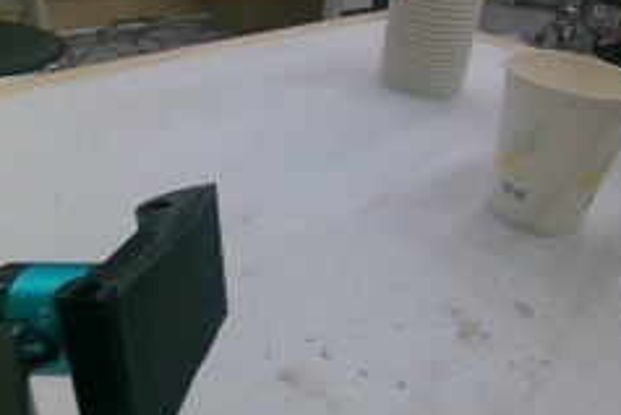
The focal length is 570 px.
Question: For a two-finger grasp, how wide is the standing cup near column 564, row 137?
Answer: 2.3 in

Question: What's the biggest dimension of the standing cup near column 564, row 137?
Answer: 3.8 in

